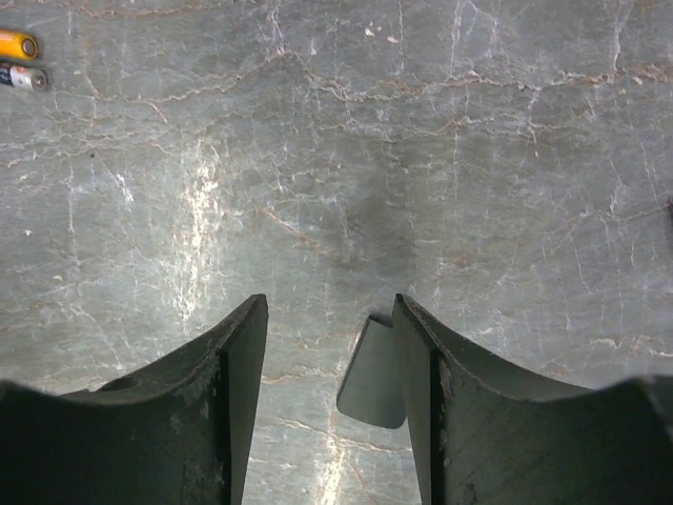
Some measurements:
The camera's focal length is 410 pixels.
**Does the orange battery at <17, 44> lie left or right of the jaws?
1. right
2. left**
2.

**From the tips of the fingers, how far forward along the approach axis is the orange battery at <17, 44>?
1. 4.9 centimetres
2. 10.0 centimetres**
2.

